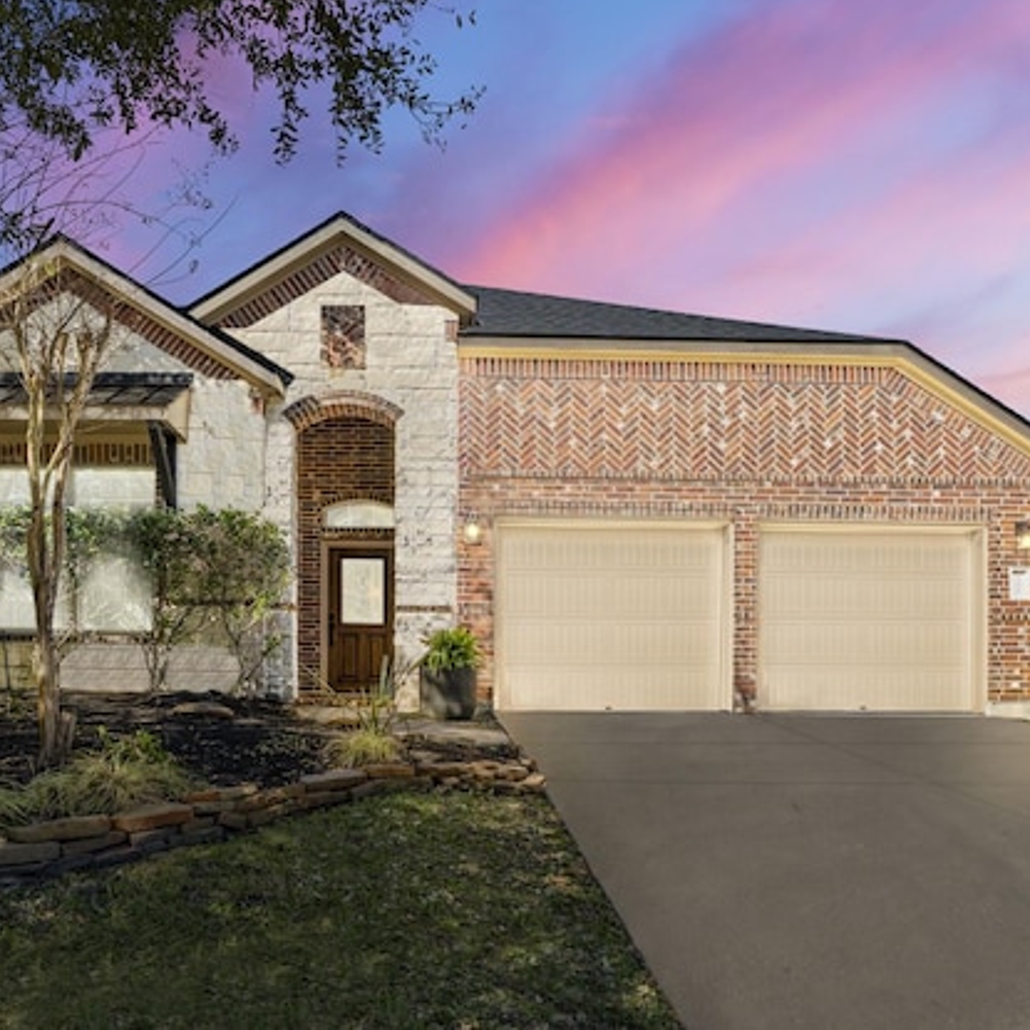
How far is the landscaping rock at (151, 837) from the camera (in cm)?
494.9
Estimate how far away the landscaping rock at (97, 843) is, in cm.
471.1
